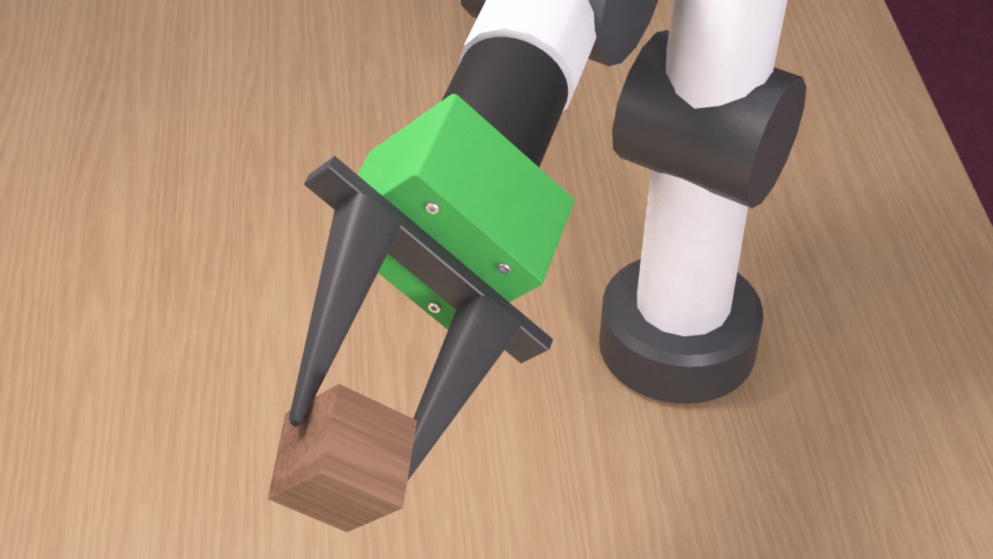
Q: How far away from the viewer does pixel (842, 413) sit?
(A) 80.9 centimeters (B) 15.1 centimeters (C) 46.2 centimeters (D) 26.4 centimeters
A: A
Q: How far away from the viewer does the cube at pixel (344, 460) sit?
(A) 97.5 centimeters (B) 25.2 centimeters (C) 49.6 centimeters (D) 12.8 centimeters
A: C
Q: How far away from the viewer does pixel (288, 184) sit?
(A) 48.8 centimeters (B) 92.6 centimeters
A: B
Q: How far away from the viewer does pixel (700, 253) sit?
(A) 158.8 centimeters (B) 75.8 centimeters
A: B
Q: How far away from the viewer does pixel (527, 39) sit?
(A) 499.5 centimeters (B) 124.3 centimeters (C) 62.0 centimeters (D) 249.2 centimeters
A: C
